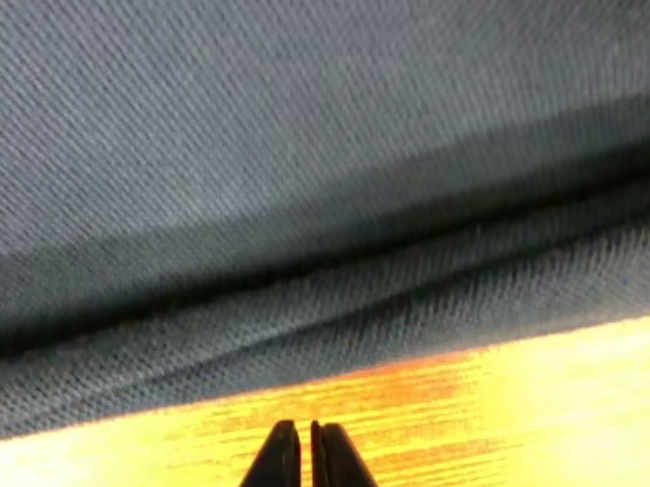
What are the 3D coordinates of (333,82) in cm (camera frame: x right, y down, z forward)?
(0.1, -2.3, 7.6)

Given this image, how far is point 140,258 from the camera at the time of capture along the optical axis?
8.8cm

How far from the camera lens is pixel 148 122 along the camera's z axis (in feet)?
0.244

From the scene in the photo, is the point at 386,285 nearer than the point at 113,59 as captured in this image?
No

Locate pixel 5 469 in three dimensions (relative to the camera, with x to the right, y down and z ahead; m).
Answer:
(-0.070, 0.049, 0.115)

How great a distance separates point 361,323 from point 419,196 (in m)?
0.025

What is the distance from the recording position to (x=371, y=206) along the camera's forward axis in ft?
0.295

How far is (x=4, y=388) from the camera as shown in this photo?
0.092 m

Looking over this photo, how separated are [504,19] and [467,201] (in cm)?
3.0

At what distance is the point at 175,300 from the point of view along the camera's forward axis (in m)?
0.094

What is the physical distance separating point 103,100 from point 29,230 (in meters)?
0.025

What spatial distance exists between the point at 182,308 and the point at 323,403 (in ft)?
0.137

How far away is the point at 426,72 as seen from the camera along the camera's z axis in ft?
0.254

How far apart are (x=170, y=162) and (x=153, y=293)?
2.6 centimetres

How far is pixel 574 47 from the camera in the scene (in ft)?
0.258

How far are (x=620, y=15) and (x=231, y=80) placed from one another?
5.6cm

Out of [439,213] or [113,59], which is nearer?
[113,59]

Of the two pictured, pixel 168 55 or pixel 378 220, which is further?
pixel 378 220

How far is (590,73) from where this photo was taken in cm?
8.2

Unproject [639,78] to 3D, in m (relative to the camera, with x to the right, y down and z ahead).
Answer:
(0.049, -0.025, 0.084)

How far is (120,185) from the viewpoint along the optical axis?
79mm
